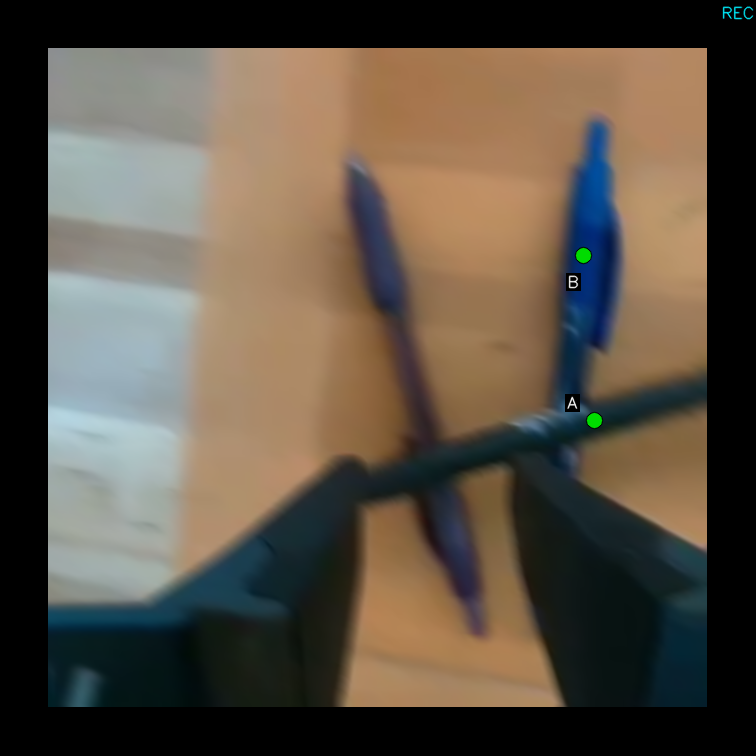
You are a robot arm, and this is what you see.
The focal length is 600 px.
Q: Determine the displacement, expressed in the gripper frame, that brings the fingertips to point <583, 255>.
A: right: 4cm / up: 3cm / forward: 6cm
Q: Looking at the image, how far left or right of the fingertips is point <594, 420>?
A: right: 5cm
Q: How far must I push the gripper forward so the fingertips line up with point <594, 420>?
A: 5cm
